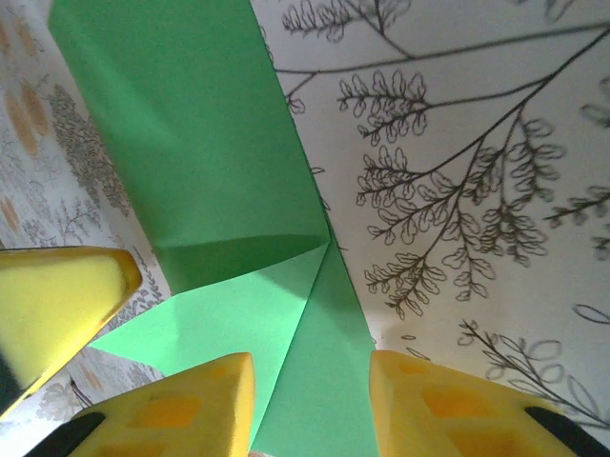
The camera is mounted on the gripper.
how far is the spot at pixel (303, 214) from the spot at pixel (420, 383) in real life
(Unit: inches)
approximately 1.8 inches
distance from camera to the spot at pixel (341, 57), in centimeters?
approximately 7.1 centimeters
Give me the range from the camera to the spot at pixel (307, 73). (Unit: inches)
approximately 3.1 inches
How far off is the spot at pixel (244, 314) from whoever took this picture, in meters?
approximately 0.129 meters
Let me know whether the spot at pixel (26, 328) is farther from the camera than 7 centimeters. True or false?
true
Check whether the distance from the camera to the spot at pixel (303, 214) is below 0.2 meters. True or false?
true
